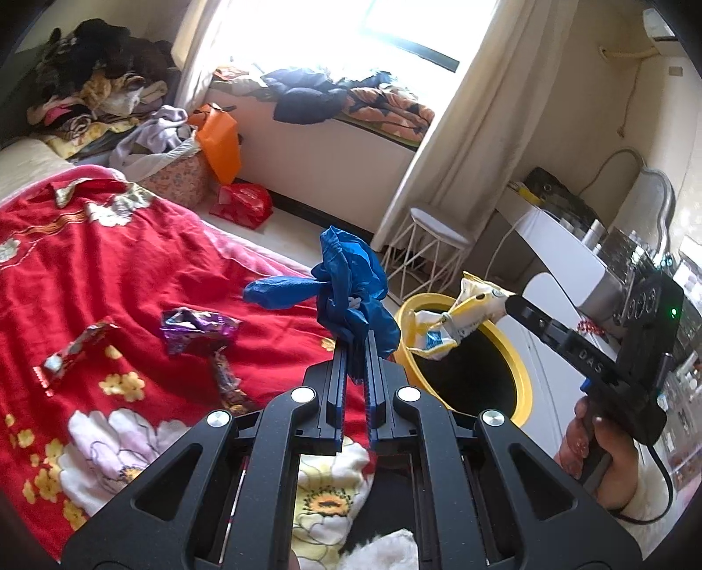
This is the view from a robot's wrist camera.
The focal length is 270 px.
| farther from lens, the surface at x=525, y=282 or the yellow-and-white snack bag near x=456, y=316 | surface at x=525, y=282 |
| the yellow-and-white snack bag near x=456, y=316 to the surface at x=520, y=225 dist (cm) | 101.1 |
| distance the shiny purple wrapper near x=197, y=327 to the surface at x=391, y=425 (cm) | 20.4 |
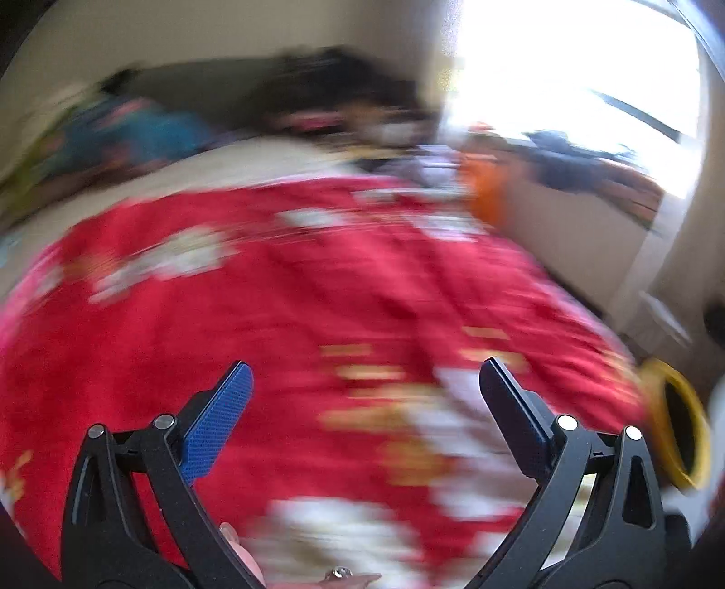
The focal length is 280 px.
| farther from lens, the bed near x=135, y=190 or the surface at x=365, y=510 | bed near x=135, y=190 |
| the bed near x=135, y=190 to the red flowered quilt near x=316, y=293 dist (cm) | 89.2 |
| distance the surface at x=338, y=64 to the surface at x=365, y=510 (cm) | 184.7 |
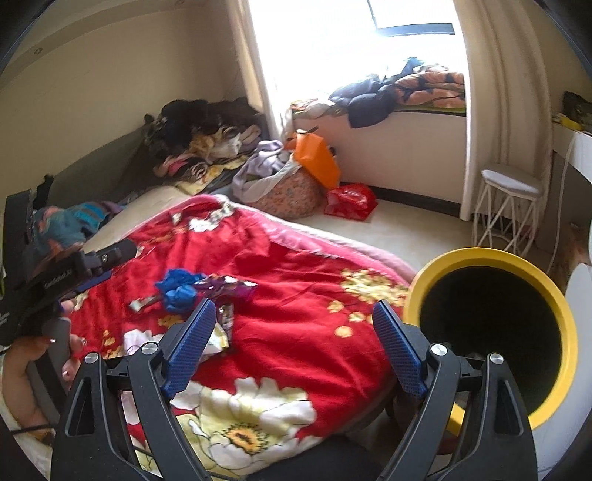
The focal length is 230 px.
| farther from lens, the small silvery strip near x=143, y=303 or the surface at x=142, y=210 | surface at x=142, y=210 |
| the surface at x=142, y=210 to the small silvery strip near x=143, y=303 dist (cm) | 107.8 |
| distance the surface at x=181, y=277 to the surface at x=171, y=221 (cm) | 43.4 |
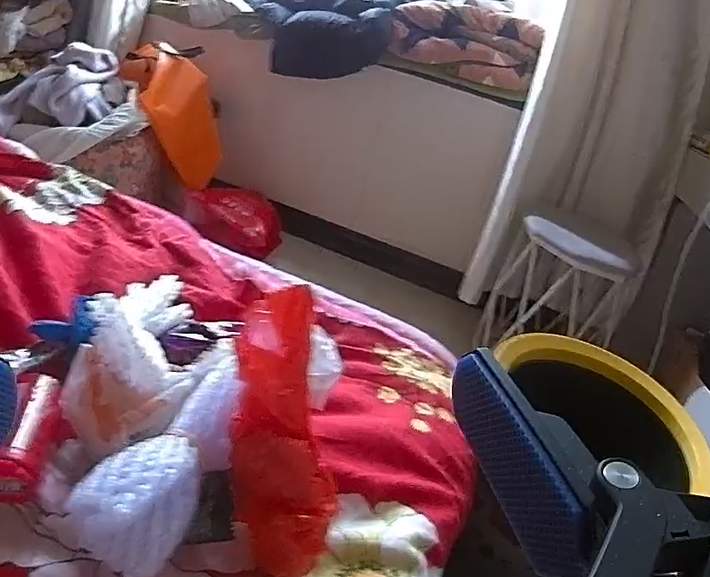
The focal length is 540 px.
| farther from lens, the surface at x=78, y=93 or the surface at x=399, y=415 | surface at x=78, y=93 |
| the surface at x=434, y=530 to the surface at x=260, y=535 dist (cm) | 13.8 |
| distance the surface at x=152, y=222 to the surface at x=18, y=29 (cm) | 138.9 |
